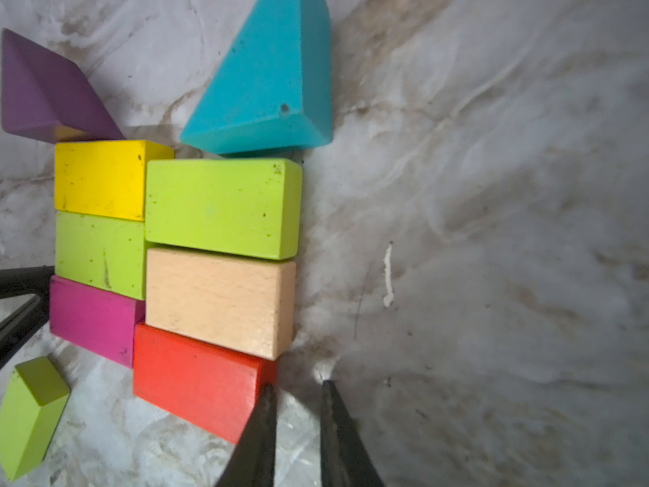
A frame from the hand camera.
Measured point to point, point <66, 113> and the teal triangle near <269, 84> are 10 cm apart.
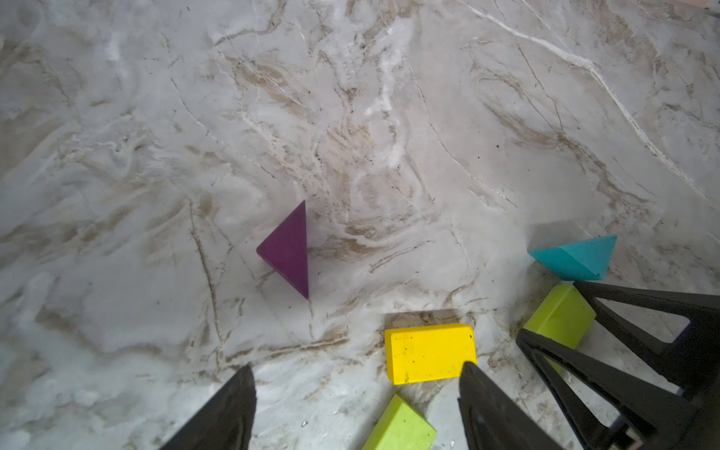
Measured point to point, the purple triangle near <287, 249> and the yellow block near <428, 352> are 11 cm apart.
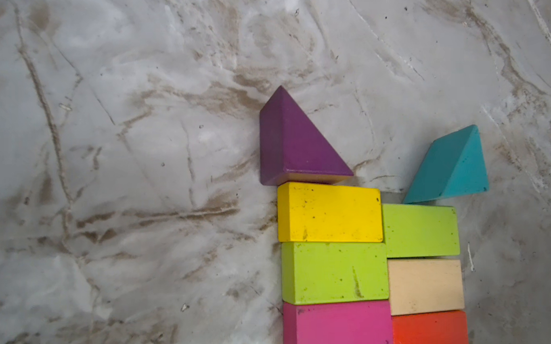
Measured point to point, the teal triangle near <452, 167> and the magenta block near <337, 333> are 12 cm apart.
